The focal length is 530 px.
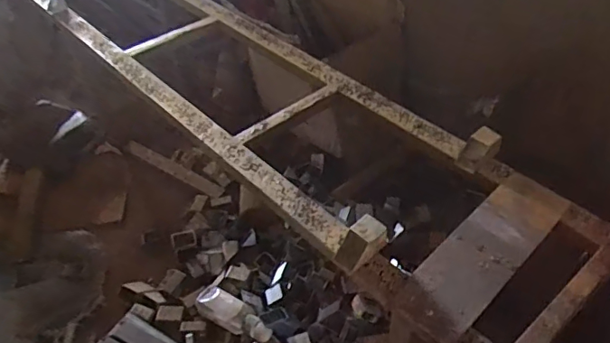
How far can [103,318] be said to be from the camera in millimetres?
1175

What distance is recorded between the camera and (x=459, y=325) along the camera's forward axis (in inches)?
26.80

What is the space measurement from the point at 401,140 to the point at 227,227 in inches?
20.17

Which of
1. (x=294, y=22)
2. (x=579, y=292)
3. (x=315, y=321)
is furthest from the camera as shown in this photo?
(x=294, y=22)

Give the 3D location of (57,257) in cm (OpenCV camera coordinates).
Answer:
(-61.8, 21.6, 133.6)

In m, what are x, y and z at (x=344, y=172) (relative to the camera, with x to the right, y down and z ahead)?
(0.108, 0.004, 1.417)

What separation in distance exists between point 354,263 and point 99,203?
2.985 feet

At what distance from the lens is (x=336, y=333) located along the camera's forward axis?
3.547 ft

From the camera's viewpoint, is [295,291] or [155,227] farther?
[155,227]

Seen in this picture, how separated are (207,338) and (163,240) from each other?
1.008 ft

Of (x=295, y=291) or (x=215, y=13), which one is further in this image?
(x=215, y=13)

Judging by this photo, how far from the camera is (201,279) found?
1.22 meters

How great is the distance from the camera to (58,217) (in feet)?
4.46

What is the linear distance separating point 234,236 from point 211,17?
1.751 feet

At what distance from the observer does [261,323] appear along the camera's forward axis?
3.557ft

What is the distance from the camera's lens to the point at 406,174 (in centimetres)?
137.2

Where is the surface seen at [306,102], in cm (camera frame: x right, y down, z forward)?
(0.4, -13.6, 103.4)

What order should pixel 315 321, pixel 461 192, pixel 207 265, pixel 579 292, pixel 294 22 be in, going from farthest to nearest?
pixel 294 22 → pixel 461 192 → pixel 207 265 → pixel 315 321 → pixel 579 292

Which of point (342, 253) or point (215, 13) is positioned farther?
point (215, 13)

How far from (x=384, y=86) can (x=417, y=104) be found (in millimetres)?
115

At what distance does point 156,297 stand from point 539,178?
3.149 feet

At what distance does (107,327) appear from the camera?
3.796 ft

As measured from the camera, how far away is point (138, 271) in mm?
1334
